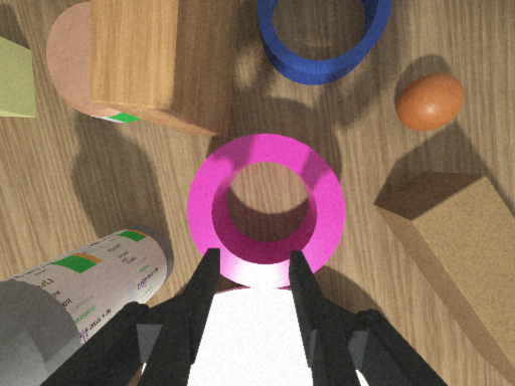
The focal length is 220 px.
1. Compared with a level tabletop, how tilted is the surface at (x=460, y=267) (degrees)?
0
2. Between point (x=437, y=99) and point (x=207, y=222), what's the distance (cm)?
17.8
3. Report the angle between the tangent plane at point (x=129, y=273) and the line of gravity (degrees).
0
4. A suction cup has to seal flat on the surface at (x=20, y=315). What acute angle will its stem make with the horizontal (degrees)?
0
